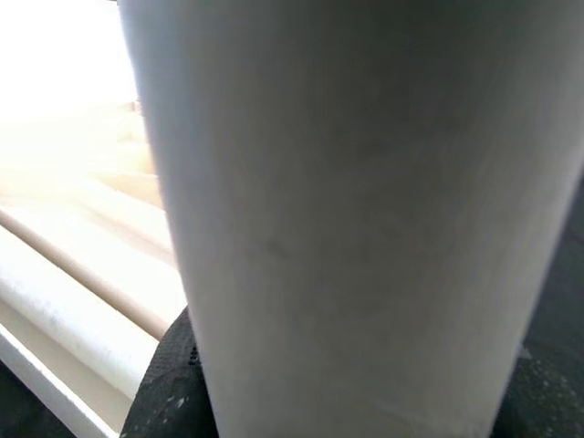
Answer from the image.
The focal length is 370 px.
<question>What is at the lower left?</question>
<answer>Pale, slanting bar-like shapes</answer>
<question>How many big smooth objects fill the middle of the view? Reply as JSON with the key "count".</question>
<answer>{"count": 1}</answer>
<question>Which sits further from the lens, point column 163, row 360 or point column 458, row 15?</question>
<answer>Point column 163, row 360</answer>
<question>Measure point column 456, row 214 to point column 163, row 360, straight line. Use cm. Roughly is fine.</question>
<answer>5 centimetres</answer>
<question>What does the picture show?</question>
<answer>A blurry close-up of a smooth grey object that narrows toward the bottom, with pale bar-like shapes in bright light on the left and dark, speckled surfaces behind it.</answer>
